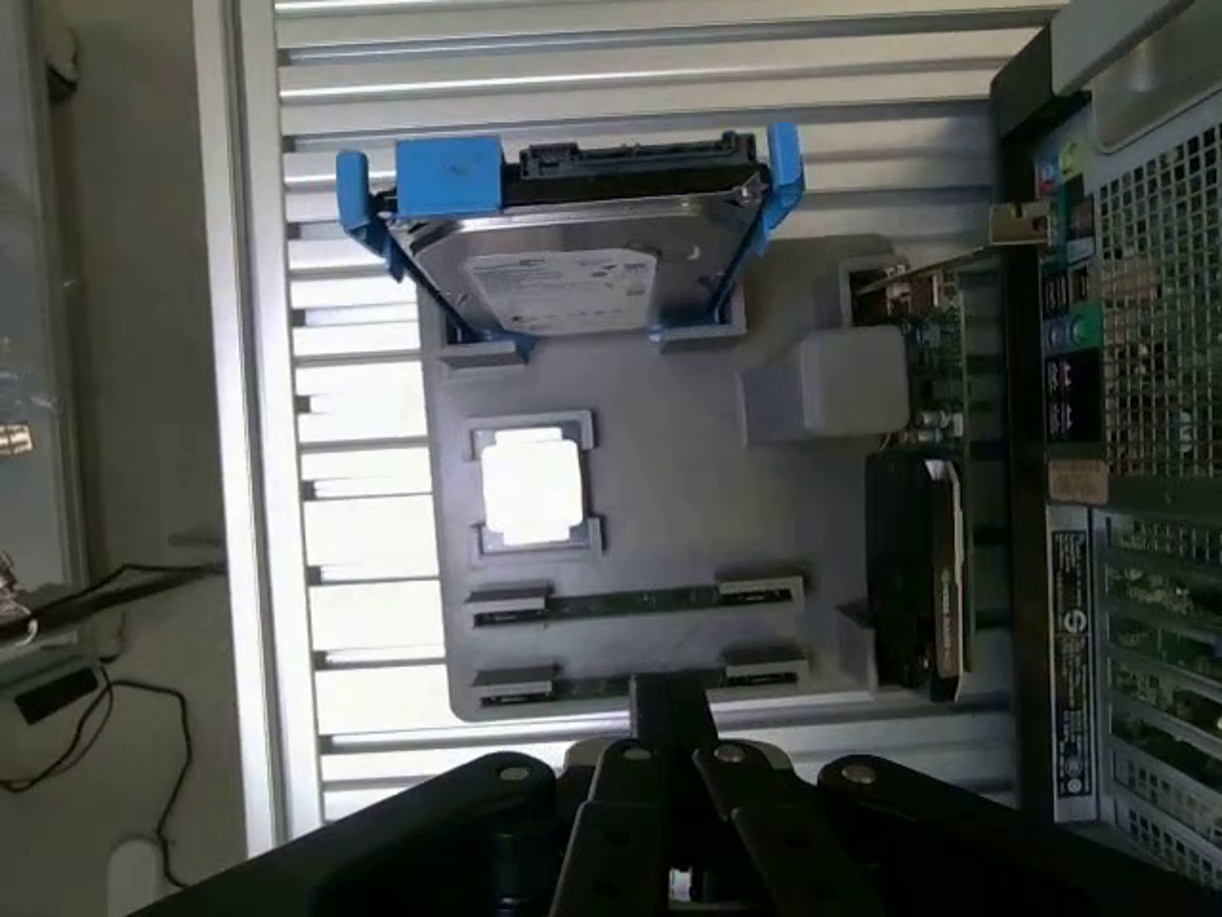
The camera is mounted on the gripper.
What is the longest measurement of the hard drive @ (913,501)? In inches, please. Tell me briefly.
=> About 3.6 inches.
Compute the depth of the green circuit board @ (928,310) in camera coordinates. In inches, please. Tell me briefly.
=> 10.7 inches from the camera.
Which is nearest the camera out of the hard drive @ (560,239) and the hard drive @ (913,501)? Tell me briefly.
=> The nearer one is the hard drive @ (560,239).
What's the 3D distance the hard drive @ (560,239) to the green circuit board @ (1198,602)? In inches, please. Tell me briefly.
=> 10.3 inches
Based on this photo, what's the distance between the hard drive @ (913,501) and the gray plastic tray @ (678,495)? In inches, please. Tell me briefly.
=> Close to 4.0 inches.
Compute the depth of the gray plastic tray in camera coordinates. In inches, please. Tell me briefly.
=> 13.4 inches, roughly.
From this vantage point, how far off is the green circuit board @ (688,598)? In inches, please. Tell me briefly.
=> The camera is 13.2 inches from the green circuit board @ (688,598).
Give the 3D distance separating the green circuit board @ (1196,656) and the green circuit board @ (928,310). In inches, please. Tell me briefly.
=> ~6.3 inches
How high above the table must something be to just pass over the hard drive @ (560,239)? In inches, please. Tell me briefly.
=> It reaches 6.6 inches.
